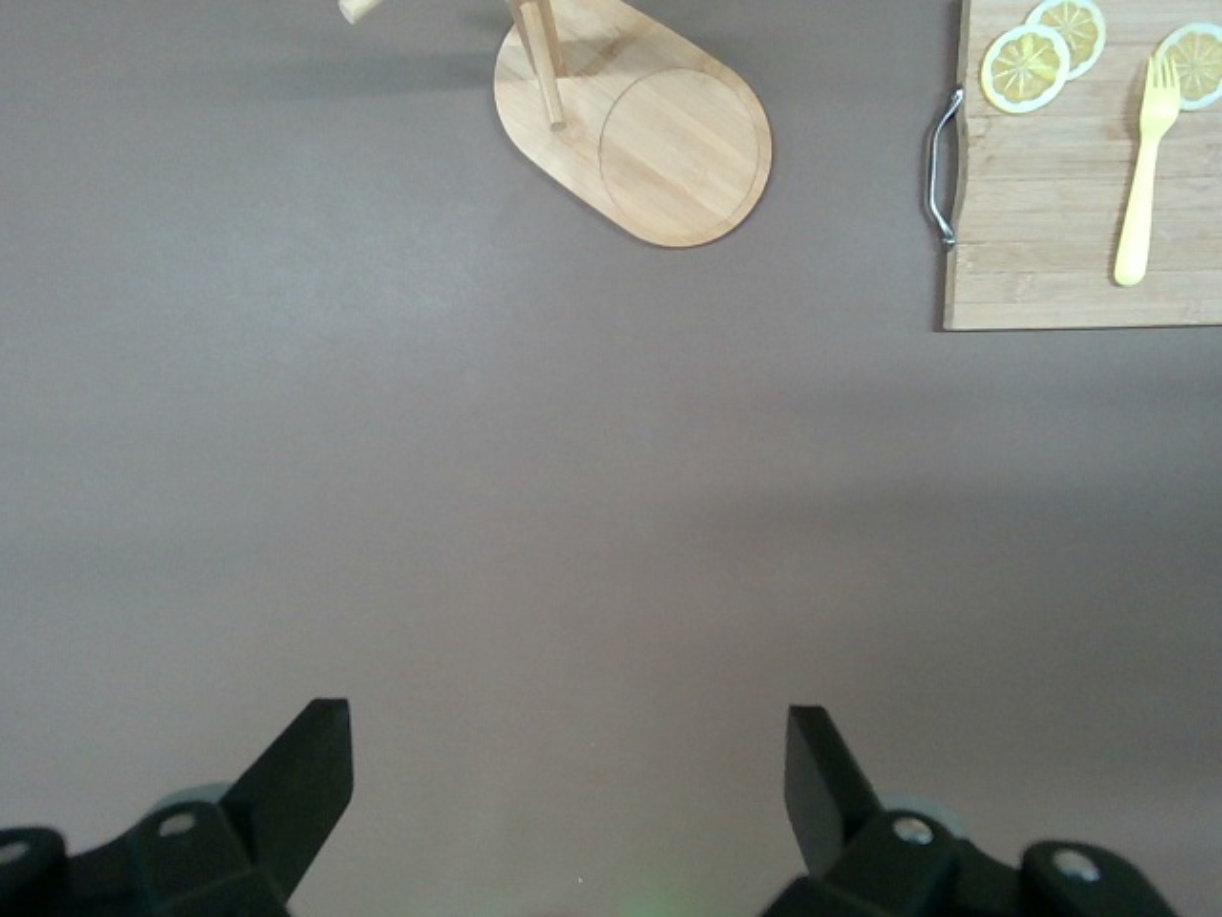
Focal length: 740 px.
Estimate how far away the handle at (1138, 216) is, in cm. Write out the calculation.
Actual span ≈ 10.2 cm
Edge pixels: (1127, 284), (1151, 141)
Span in the image = √((1151 - 1127)² + (284 - 141)²) = 145 px
Depth = focal length · actual span / span in the image = 740 · 10.2 / 145 = 52.1 cm
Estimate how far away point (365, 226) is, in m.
0.57
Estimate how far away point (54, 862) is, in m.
0.10
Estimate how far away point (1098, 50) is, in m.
0.53
